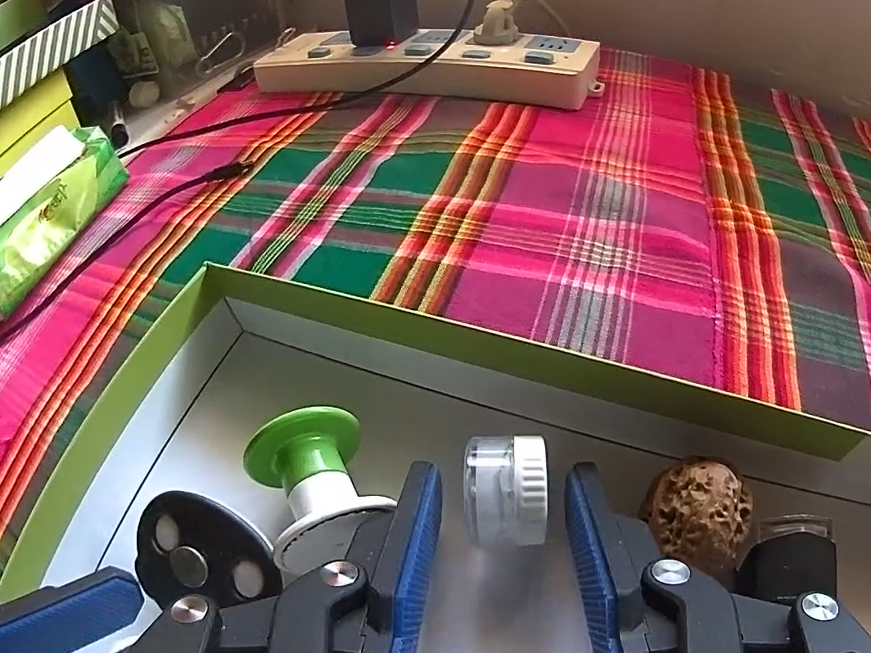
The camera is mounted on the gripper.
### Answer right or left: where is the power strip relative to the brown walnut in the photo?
Left

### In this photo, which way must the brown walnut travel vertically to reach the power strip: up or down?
Up

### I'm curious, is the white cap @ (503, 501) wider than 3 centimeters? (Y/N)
N

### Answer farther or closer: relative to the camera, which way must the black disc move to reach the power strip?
Farther

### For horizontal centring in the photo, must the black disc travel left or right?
Right

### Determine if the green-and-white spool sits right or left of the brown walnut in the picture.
Left

